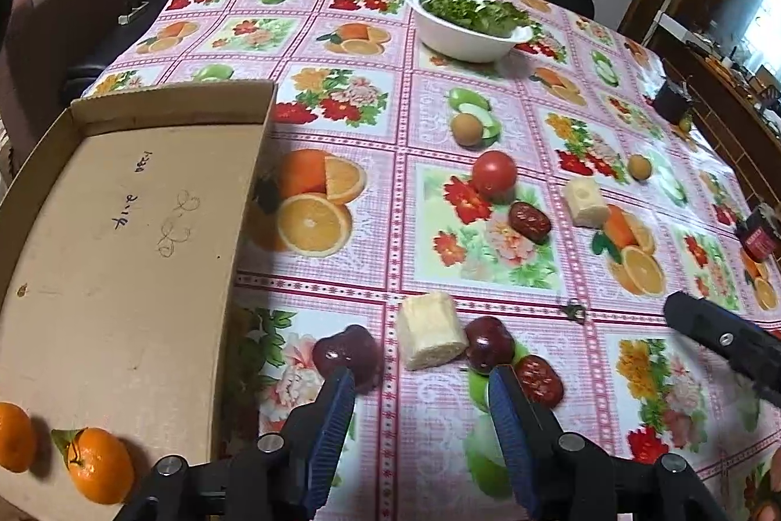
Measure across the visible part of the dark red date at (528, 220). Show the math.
Real span: about 3.0 cm
Edges: (509, 209), (548, 233)
Span in the image = sqrt((548 - 509)^2 + (233 - 209)^2) = 46 px
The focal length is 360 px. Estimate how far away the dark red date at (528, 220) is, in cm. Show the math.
Depth = focal length * real span / span in the image = 360 * 3.0 / 46 = 23.5 cm
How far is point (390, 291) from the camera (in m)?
0.19
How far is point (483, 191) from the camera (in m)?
0.24
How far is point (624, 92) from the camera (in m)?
0.43
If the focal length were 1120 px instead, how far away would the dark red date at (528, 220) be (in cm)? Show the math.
Depth = focal length * real span / span in the image = 1120 * 3.0 / 46 = 73.0 cm
